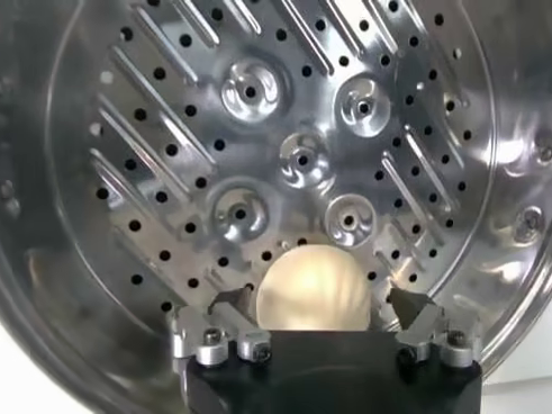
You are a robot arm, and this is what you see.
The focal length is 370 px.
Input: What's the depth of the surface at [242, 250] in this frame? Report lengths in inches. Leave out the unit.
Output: 9.1
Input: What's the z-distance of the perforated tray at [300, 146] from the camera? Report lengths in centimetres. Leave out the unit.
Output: 22.4
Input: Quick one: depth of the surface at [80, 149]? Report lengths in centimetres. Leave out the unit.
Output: 19.8
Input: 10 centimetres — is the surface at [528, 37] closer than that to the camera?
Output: nope
